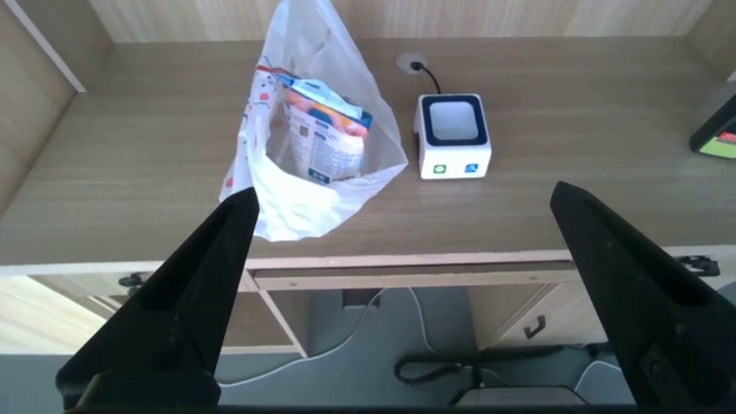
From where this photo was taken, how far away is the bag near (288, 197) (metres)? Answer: 0.429 metres.
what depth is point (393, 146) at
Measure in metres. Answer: 0.516 metres.
